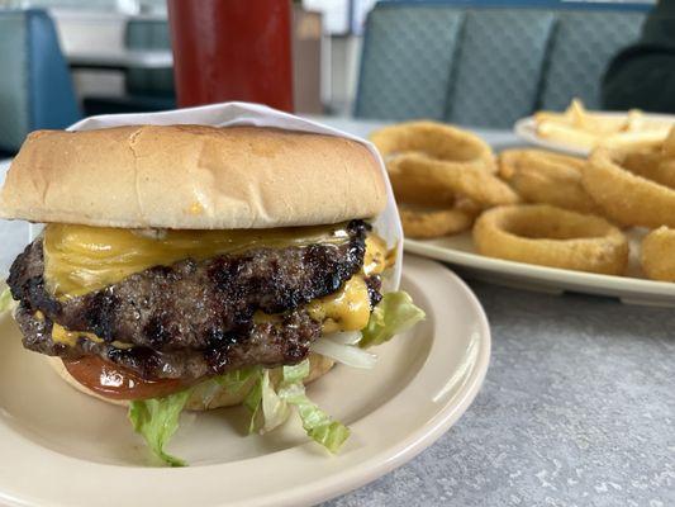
| the bottom bun seen at (199,392) camera range | 291mm. |
| true length of the grilled beef patty seen at (193,309) | 110mm. |
| point-to-point distance the grilled beef patty seen at (193,309)–the bottom bun seen at (199,392) | 30mm. |
